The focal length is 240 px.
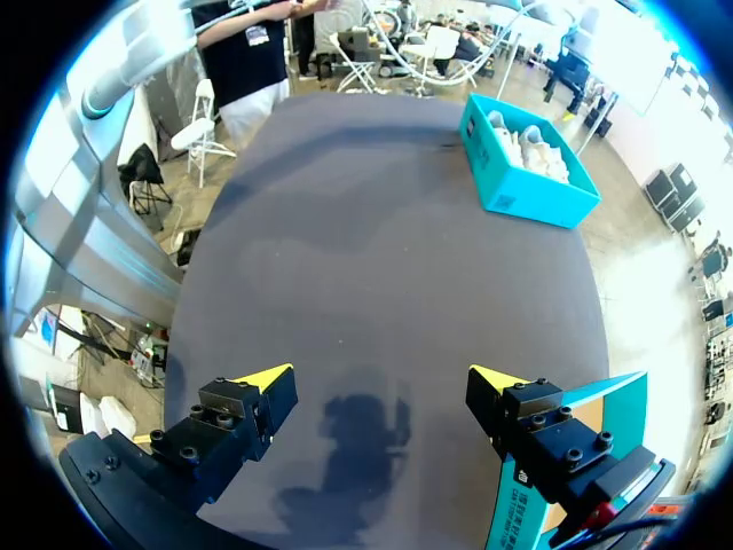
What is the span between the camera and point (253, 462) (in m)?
0.27

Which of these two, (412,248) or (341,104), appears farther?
(341,104)

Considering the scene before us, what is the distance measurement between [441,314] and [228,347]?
1.229 ft

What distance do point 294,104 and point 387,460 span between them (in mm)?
1050

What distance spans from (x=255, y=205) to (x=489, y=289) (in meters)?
0.52

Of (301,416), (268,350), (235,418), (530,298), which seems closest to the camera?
(235,418)

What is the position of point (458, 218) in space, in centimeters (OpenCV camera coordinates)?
(16.0, -13.4, 48.1)

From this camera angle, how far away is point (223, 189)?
0.48m

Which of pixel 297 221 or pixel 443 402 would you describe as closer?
pixel 443 402

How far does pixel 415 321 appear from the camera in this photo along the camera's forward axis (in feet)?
1.27

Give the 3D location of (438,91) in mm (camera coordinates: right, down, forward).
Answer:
(736, -2533, 2408)

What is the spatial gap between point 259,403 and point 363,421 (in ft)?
0.97

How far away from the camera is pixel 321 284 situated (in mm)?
403

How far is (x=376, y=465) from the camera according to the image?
0.29 metres

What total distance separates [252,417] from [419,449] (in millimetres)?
334

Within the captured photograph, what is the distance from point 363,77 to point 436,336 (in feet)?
10.44

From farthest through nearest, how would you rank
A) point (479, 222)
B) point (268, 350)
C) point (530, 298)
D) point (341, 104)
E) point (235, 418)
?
point (341, 104) → point (479, 222) → point (530, 298) → point (268, 350) → point (235, 418)

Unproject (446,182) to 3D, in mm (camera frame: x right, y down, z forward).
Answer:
(149, -233, 522)

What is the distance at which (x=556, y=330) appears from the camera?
15.47 inches

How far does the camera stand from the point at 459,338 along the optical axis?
1.249 feet

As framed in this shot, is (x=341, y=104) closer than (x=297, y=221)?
No

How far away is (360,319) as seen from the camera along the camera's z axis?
38.5 cm

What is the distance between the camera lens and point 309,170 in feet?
1.69
